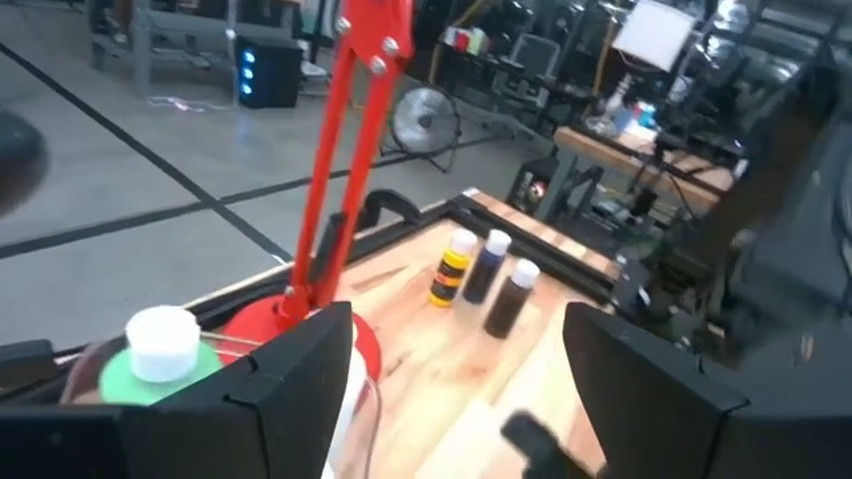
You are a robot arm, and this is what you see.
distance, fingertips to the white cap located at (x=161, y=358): 0.15 m.
